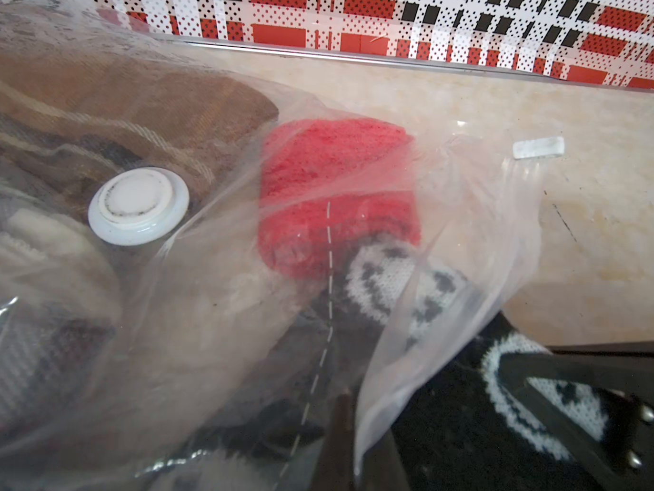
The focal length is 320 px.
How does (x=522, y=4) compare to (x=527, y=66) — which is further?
(x=527, y=66)

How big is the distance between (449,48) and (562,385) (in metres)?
0.444

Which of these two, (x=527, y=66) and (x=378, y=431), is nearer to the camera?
(x=378, y=431)

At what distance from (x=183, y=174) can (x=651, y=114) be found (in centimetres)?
62.7

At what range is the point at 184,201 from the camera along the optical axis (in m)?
0.222

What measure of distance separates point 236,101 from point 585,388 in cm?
28.9

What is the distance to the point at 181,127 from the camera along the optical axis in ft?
0.774

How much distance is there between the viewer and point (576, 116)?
399mm

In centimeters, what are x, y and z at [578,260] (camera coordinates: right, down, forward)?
(23.4, 1.2, 27.9)

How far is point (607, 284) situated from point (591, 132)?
0.228 metres

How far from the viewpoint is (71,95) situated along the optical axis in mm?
232

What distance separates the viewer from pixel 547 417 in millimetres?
163

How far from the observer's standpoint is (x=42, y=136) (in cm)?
21.2

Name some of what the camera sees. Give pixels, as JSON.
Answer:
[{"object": "small white clip", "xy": [538, 146]}, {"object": "clear vacuum bag", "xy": [189, 316]}]

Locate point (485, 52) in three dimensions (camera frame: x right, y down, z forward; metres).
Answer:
(0.240, -0.273, 0.452)

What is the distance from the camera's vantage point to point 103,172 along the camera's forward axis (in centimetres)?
21.2

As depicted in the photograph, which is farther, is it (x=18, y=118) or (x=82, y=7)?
(x=82, y=7)

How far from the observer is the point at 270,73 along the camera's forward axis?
378 millimetres
